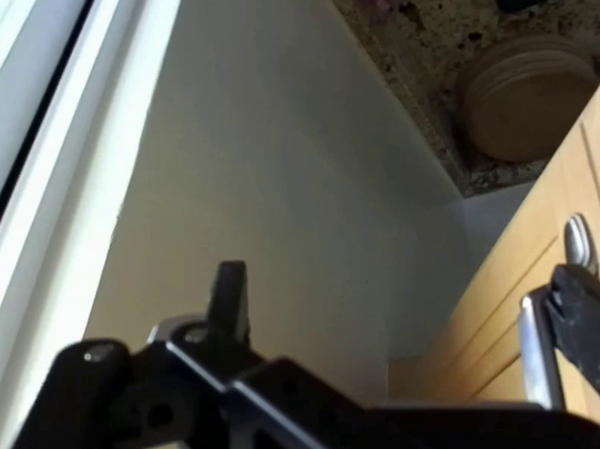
In terms of distance to the camera, which is greater: the grey side wall at pixel (292, 154) or pixel (318, 89)?
A) the grey side wall at pixel (292, 154) B) pixel (318, 89)
Answer:
B
distance the grey side wall at pixel (292, 154) and pixel (323, 338)
A) 60mm B) 155mm C) 96mm D) 37mm
Answer:
B
Is pixel (354, 372) nearer to the camera than the round wooden box at pixel (525, 109), or the other way round?
A) pixel (354, 372) B) the round wooden box at pixel (525, 109)
Answer:
A
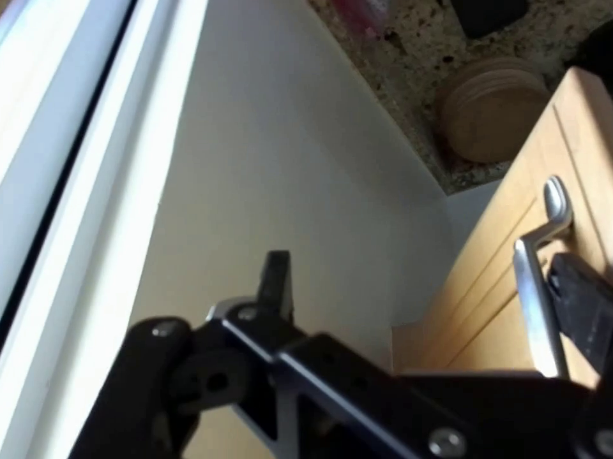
In terms of distance to the camera, which is greater: the smooth grey side wall at pixel (292, 159) or pixel (247, 366)?
A) pixel (247, 366) B) the smooth grey side wall at pixel (292, 159)
Answer:
B
distance pixel (53, 336) and the smooth grey side wall at pixel (292, 159)
A) 253mm B) 158mm
Answer:
A
Is pixel (148, 129) nearer to the camera than pixel (52, 287), or the other way round?
A) pixel (52, 287) B) pixel (148, 129)
Answer:
A
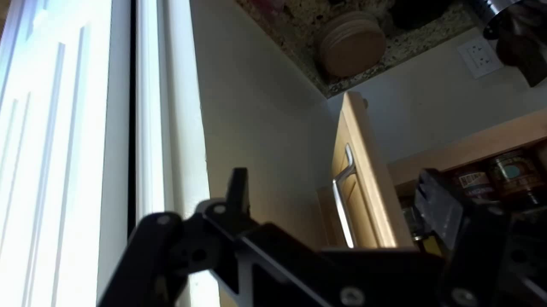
In terms of distance to the camera, which is greater: pixel (42, 65) or the cabinet at pixel (469, 148)?
A) pixel (42, 65) B) the cabinet at pixel (469, 148)
Answer:
A
distance pixel (119, 186) and the cabinet at pixel (469, 148)
A) 3603mm B) 992mm C) 1890mm D) 521mm
Answer:
D
Is pixel (224, 192) nearer to the camera than pixel (148, 225), or the other way round?
A) pixel (224, 192) B) pixel (148, 225)
Answer:
B
